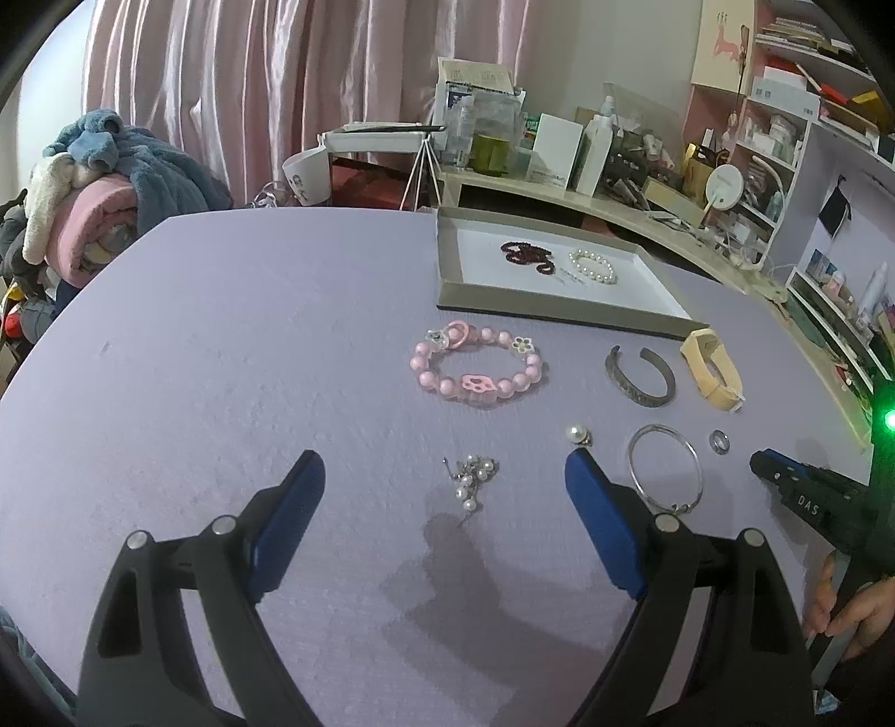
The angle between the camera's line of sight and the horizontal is 43°.
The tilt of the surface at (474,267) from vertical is 89°.
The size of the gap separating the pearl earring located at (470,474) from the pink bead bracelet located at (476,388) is 38 millimetres.
